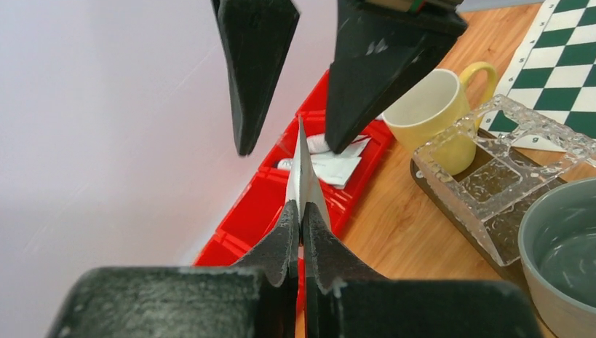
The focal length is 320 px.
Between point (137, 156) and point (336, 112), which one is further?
point (137, 156)

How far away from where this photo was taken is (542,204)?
20.4 cm

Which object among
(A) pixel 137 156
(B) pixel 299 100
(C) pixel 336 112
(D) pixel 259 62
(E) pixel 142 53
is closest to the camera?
(D) pixel 259 62

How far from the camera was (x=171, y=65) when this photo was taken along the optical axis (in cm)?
55.3

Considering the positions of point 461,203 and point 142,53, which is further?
point 142,53

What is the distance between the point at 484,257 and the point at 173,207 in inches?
20.95

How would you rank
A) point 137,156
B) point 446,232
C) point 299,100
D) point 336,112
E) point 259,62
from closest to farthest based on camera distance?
point 259,62, point 336,112, point 446,232, point 137,156, point 299,100

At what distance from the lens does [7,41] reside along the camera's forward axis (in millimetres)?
448

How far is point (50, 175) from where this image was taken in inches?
20.08

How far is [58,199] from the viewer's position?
0.524 metres

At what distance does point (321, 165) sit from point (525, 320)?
41.6 centimetres

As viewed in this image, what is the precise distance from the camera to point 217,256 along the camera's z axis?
1.602ft

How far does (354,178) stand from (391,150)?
0.297 feet

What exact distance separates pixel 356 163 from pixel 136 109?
388mm

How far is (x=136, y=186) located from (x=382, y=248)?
1.464ft

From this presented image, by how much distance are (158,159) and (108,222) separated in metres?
0.143

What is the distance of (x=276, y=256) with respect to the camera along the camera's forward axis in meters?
0.085

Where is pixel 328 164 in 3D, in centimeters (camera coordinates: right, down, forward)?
(4.3, -0.6, 43.8)

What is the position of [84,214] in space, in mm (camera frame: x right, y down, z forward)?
(-370, 79, 547)

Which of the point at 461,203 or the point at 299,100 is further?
the point at 299,100

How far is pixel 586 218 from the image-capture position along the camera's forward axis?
210 mm

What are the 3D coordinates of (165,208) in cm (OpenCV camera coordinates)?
(-25.5, 7.7, 61.1)

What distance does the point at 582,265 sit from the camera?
23.3 cm
